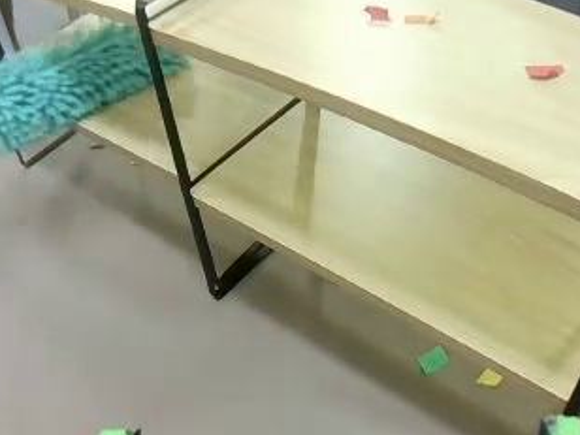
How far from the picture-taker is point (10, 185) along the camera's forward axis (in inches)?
36.82

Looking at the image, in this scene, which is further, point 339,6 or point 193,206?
point 193,206

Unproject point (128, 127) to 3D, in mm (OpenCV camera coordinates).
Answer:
(-175, -99, 723)

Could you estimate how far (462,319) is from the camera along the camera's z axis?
1.668ft

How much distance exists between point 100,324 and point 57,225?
190mm

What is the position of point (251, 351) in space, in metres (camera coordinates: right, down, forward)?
(-0.041, 0.138, 0.698)

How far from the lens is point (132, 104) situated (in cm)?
75.7

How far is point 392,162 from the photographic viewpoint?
647 millimetres

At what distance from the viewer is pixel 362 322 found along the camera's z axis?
27.91 inches

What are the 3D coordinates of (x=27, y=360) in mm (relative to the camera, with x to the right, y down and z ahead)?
(-297, 157, 716)

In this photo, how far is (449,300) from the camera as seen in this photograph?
0.52 meters

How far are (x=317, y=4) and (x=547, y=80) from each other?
0.618 ft

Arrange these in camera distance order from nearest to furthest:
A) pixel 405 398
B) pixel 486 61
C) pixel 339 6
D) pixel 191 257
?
1. pixel 486 61
2. pixel 339 6
3. pixel 405 398
4. pixel 191 257

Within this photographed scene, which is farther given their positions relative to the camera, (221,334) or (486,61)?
(221,334)

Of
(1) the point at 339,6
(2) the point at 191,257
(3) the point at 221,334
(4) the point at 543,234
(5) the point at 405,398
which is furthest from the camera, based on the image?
(2) the point at 191,257

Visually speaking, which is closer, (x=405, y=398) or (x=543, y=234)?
(x=543, y=234)

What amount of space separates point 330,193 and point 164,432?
0.28 meters

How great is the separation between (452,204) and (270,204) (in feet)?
0.54

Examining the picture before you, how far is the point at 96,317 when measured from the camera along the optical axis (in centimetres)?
74.9

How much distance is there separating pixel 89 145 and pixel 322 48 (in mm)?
600

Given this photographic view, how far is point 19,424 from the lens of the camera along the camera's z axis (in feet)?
2.16

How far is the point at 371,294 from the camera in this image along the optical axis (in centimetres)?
53.8

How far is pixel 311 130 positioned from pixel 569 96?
0.32 metres
